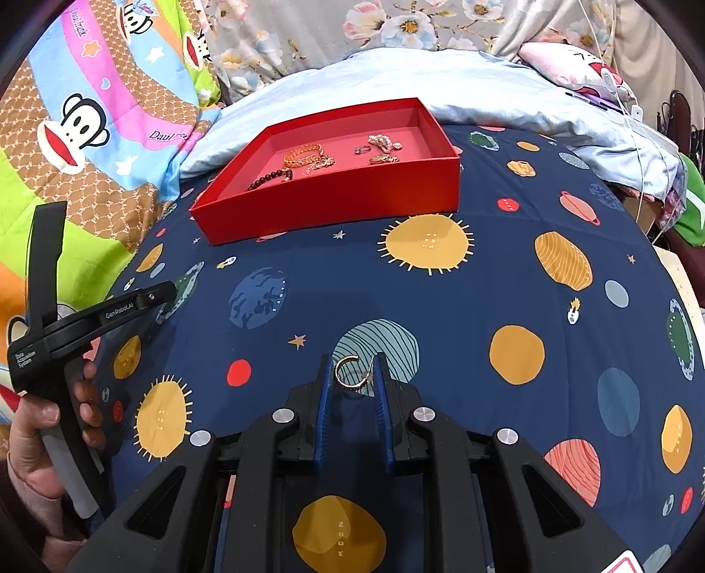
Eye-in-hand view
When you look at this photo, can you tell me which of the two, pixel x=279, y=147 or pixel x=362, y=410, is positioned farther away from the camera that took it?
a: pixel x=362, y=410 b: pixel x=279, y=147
b
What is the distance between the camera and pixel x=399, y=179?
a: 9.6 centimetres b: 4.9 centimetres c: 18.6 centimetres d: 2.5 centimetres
c
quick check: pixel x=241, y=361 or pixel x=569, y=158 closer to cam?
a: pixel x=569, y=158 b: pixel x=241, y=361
b
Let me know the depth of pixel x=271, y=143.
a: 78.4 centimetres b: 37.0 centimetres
b
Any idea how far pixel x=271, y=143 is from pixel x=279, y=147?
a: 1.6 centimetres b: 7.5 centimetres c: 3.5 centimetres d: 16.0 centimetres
a
